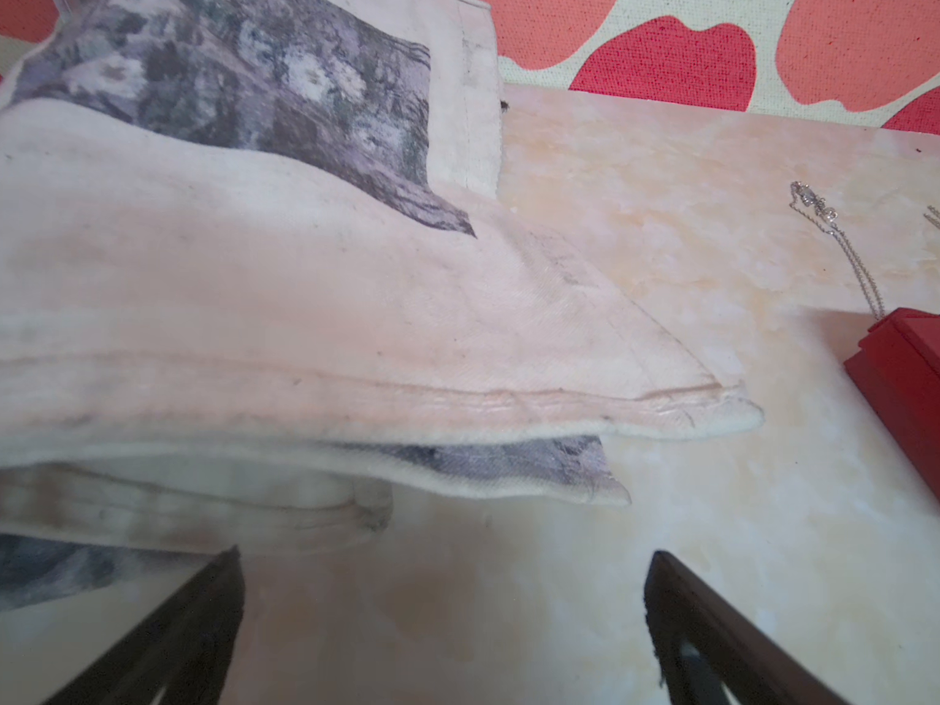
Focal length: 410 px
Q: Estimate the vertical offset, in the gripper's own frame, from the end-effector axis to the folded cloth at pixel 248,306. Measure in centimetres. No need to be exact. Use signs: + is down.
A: -5
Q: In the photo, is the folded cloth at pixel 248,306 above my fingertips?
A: yes
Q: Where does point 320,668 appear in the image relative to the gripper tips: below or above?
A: below
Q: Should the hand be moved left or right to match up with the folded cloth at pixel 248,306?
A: left
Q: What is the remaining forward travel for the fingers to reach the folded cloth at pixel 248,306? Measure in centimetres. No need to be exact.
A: 2
